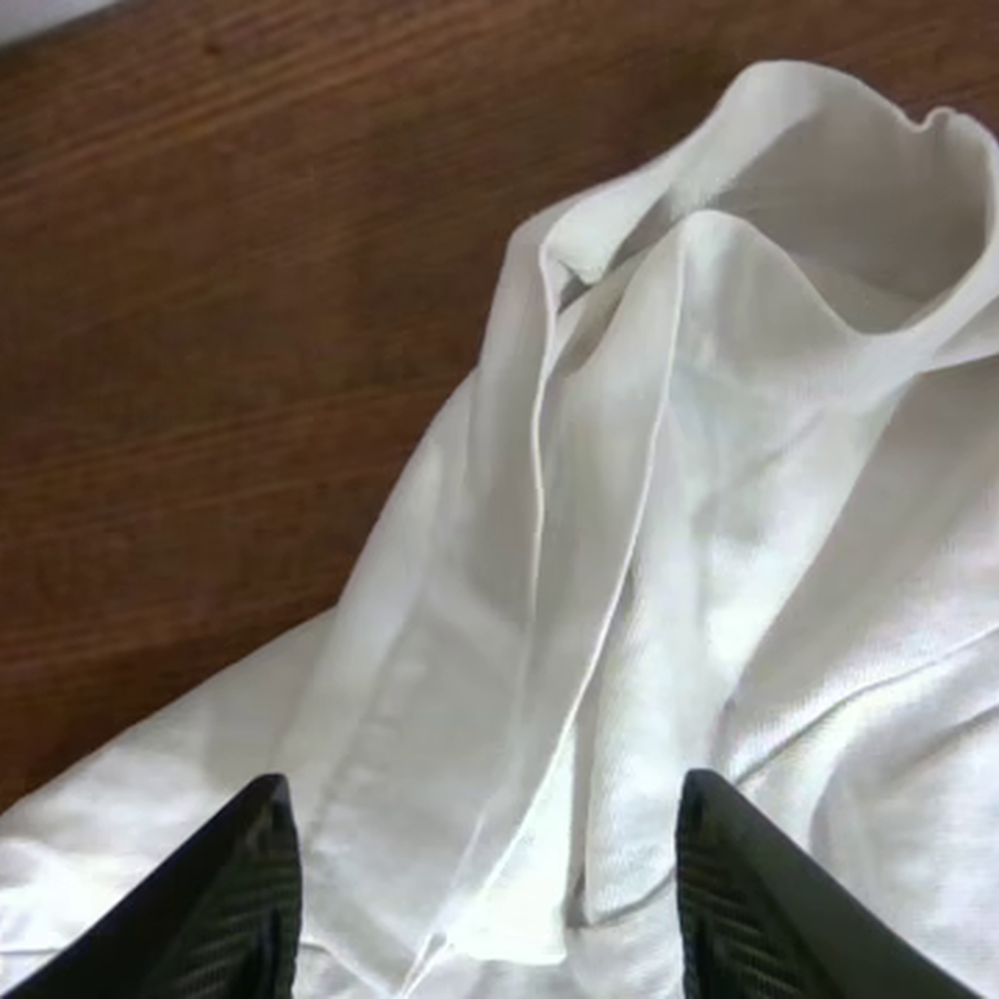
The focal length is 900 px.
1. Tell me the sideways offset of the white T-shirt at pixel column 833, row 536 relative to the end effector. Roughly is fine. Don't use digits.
Right by five centimetres.
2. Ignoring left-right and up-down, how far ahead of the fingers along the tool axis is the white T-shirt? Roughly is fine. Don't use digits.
Five centimetres.
